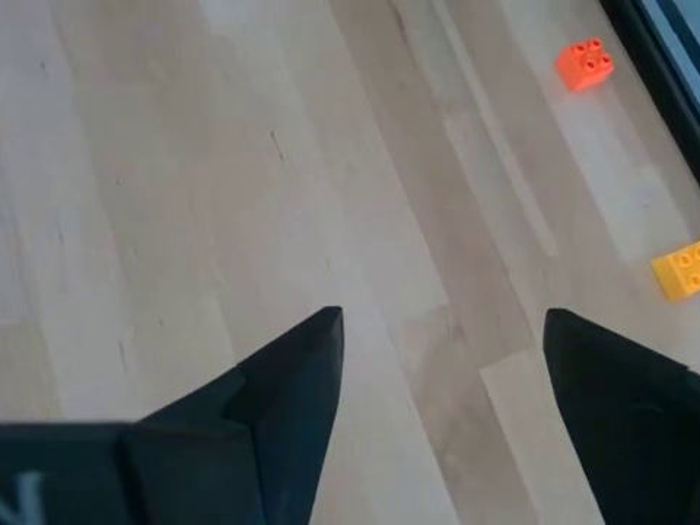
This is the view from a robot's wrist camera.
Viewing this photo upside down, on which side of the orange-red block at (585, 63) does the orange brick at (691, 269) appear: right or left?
left

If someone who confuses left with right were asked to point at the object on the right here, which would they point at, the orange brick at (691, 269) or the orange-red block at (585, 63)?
the orange-red block

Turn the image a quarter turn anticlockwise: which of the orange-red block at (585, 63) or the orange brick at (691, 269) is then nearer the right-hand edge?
the orange brick

